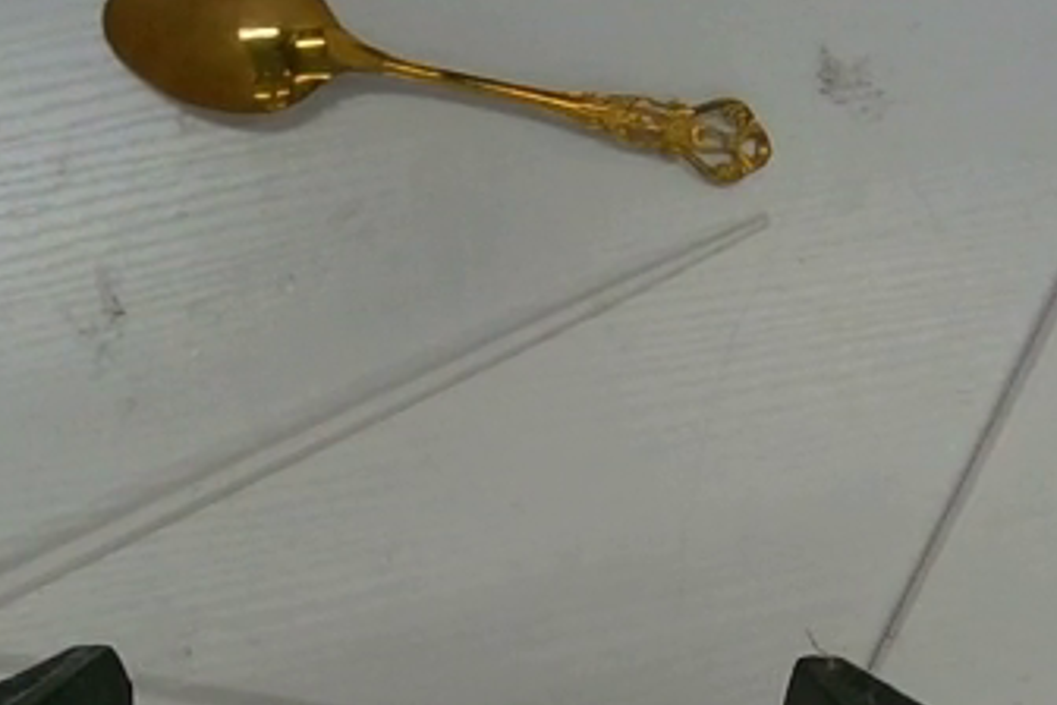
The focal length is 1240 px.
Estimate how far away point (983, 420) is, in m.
0.336
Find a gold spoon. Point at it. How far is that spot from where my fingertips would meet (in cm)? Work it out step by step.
Where the fingertips would meet: at (457, 679), depth ≈ 14.9 cm
Gold spoon: at (218, 29), depth ≈ 27.7 cm
Ahead = object depth - fingertip depth = 27.7 - 14.9 = 12.8 cm
Right of the fingertips ≈ -5.9 cm
Down from the fingertips ≈ -13.2 cm
Distance = √(ahead² + right² + down²) = √(12.8² + (-5.9)² + (-13.2)²) = 19.3 cm
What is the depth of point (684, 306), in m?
0.316
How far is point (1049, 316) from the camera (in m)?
0.337
